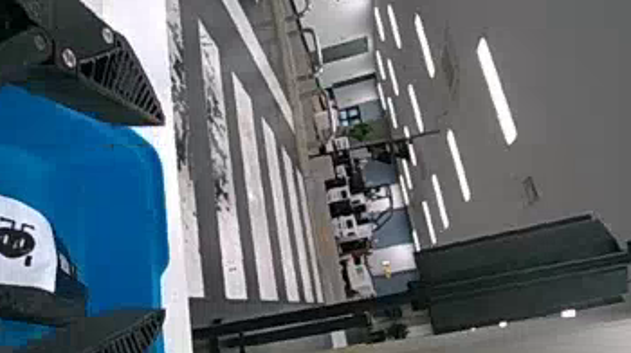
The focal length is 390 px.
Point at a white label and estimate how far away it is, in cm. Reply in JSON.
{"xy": [13, 238], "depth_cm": 24.7}
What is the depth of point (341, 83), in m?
8.26
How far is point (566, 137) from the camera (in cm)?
324.2
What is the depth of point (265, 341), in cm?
237.9
